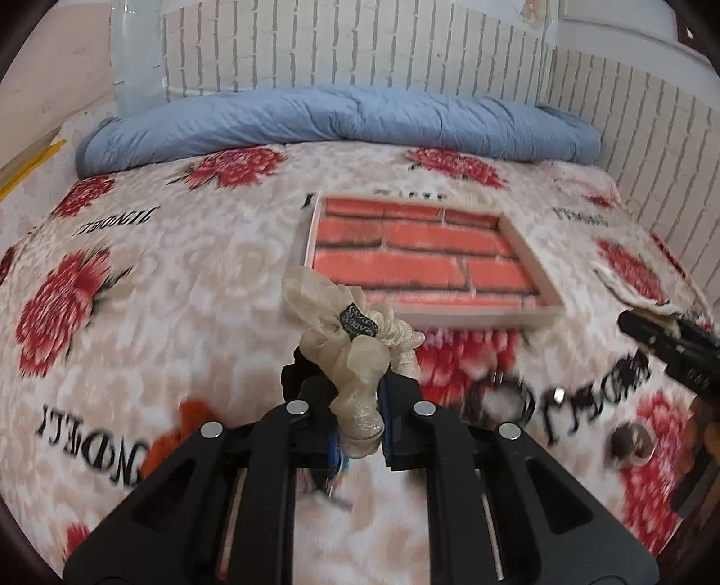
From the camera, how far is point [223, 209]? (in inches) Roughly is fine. That's 17in.
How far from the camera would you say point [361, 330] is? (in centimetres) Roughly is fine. 10cm, roughly.
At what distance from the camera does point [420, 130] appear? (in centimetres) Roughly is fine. Close to 71cm.
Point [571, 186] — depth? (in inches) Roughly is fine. 28in or so.
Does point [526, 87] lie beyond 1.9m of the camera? no
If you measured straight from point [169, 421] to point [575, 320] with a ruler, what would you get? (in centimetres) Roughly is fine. My estimate is 51cm.
